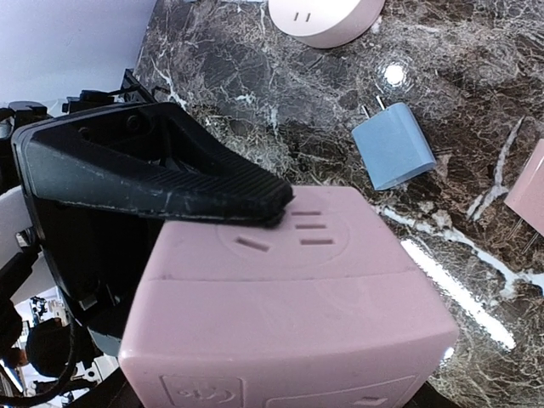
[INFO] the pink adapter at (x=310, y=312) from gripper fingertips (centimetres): 6.1
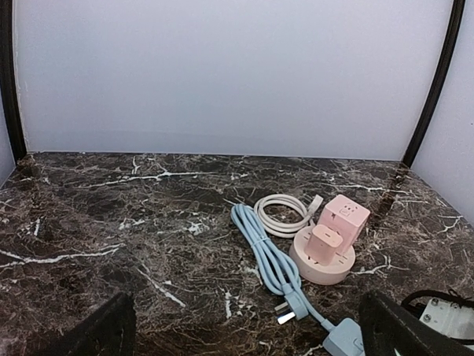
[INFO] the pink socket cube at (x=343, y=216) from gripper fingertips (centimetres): 29.5
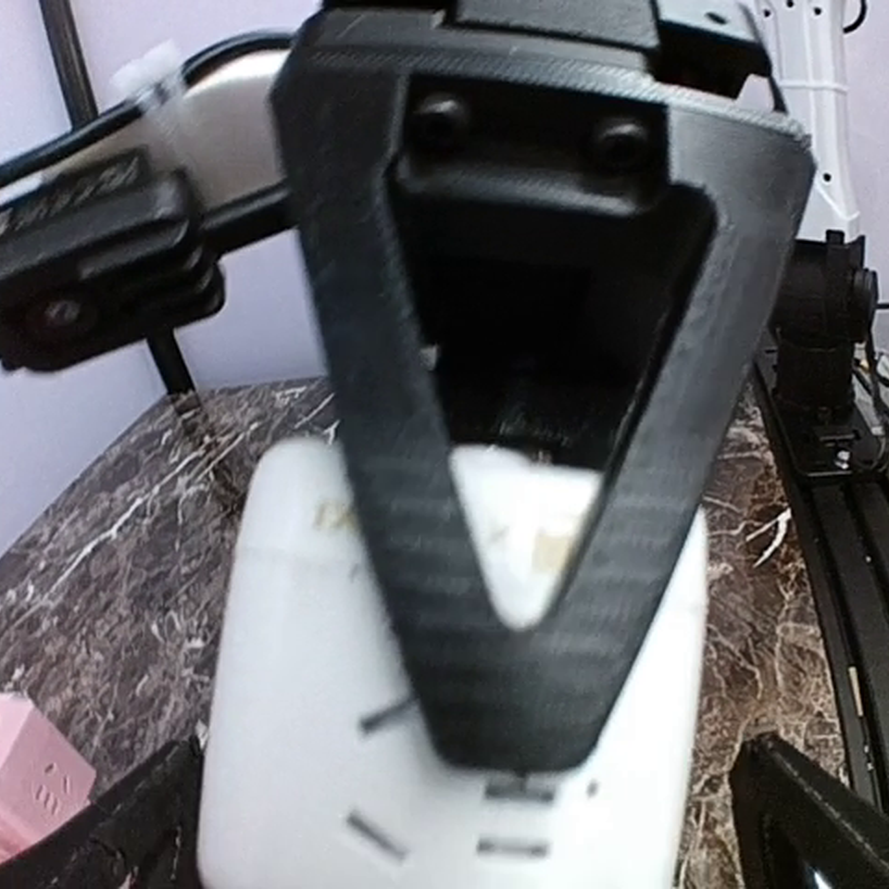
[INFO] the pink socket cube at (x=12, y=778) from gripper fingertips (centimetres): 25.3
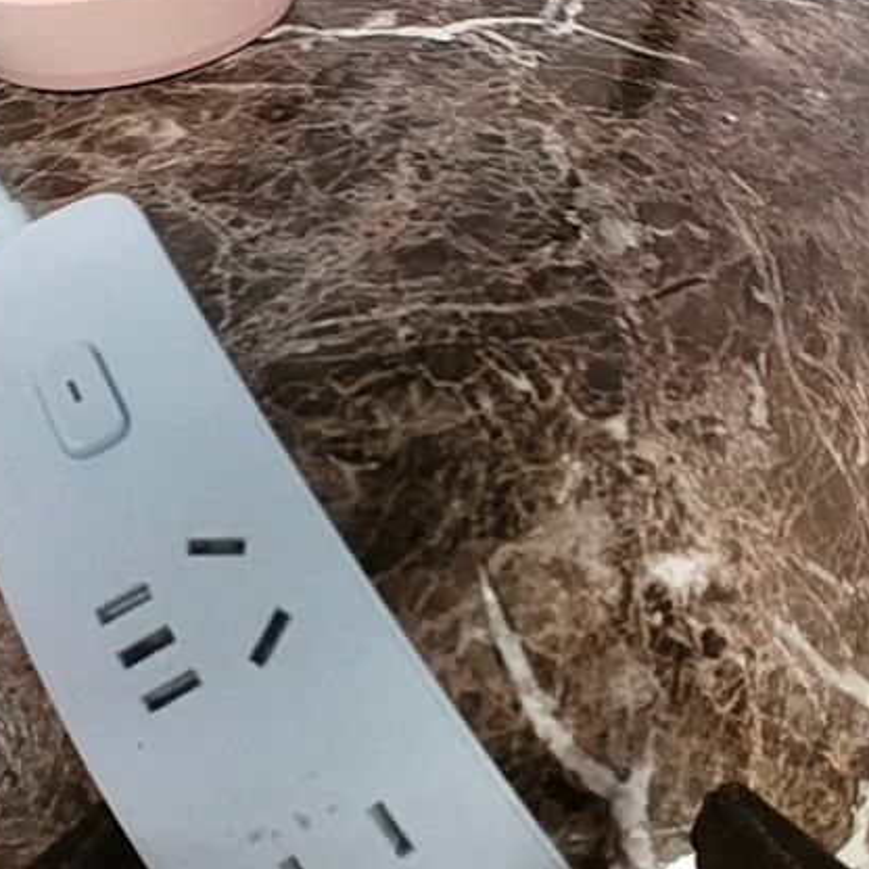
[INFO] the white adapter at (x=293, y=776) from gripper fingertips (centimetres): 2.7
